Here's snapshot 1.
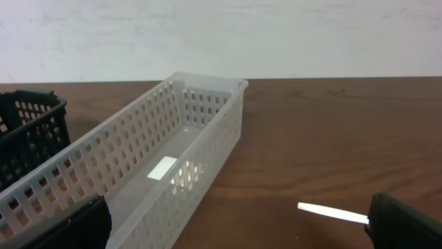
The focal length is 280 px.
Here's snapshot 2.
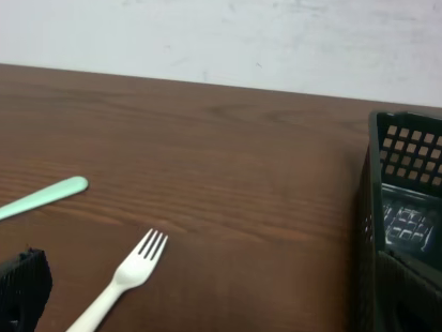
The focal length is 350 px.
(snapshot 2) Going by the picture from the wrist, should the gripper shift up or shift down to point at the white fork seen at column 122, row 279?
down
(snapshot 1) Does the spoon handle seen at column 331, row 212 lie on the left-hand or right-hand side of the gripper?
right
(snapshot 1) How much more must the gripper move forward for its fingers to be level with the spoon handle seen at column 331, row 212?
roughly 6.3 in
